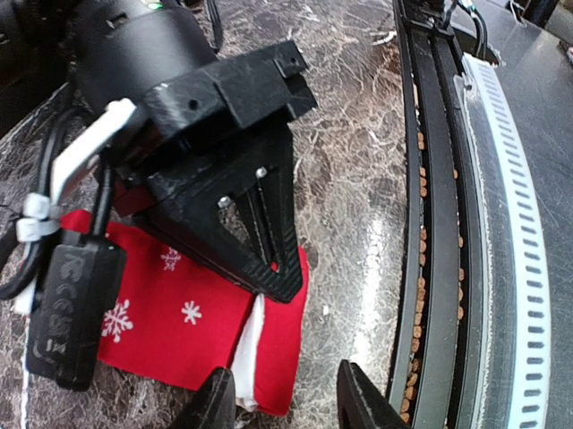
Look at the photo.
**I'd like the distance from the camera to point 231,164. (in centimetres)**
Approx. 10.9 centimeters.

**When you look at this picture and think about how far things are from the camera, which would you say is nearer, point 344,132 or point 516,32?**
Point 344,132.

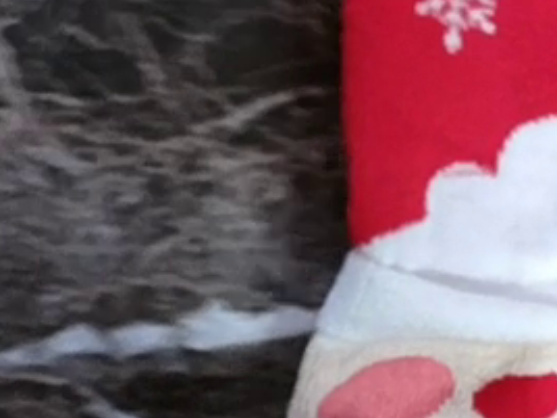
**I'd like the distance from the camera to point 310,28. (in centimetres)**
Approx. 9.7 centimeters.

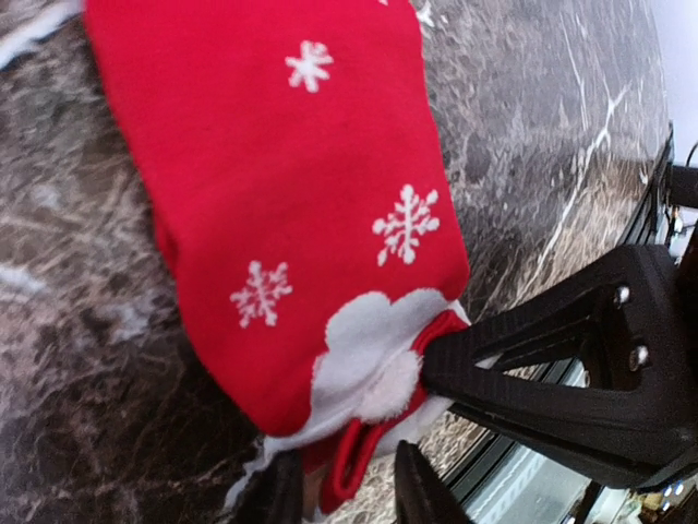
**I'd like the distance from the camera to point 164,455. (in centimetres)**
Approx. 7.5 centimeters.

